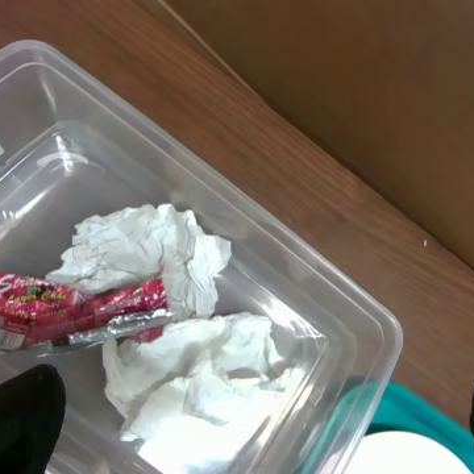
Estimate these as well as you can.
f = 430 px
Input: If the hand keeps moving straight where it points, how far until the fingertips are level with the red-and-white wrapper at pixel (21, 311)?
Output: 16.6 centimeters
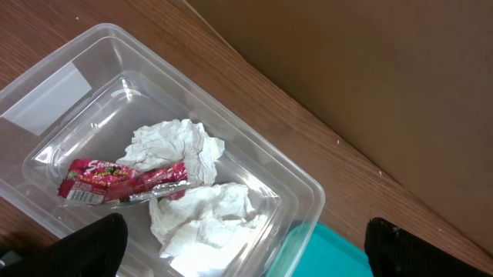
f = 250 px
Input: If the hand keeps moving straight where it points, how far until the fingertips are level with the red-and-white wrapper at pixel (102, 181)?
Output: 16.6 centimeters
